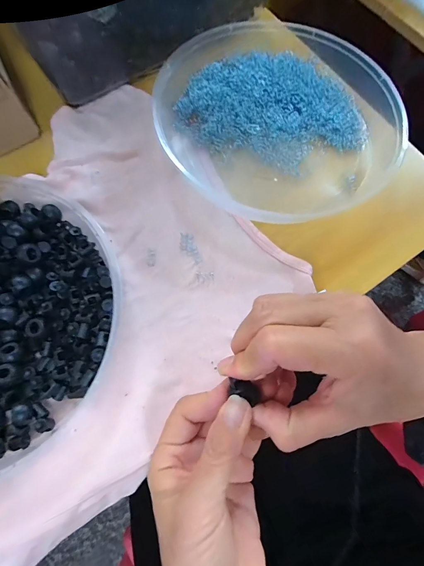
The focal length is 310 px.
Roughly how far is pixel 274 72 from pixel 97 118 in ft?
0.62

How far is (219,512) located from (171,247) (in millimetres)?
200

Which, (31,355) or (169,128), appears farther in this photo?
(169,128)

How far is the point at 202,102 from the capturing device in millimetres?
308

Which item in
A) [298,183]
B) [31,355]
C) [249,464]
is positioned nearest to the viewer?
[249,464]

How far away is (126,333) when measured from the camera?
0.836ft

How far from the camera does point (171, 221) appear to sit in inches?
11.34

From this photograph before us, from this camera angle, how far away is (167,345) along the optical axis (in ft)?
0.84

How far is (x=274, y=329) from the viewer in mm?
153

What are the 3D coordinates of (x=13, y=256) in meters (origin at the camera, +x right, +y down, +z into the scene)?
(-0.159, -0.021, 0.245)

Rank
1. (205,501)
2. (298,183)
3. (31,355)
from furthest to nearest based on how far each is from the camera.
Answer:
(298,183) > (31,355) > (205,501)

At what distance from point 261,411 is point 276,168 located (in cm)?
22.8

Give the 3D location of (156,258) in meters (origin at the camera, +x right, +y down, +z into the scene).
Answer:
(-0.051, -0.022, 0.279)

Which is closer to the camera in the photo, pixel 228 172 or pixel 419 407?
pixel 419 407

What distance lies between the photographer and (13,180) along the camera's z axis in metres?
0.27

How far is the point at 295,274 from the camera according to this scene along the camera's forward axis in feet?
0.89

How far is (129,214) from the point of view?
0.29m

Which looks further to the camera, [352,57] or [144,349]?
[352,57]

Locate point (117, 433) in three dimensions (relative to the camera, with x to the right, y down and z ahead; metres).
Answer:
(-0.074, 0.118, 0.240)

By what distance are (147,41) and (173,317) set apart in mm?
277

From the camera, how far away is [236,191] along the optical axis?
29.6 centimetres

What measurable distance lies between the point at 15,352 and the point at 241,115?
29.8 centimetres

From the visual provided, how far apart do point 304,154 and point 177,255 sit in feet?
0.54
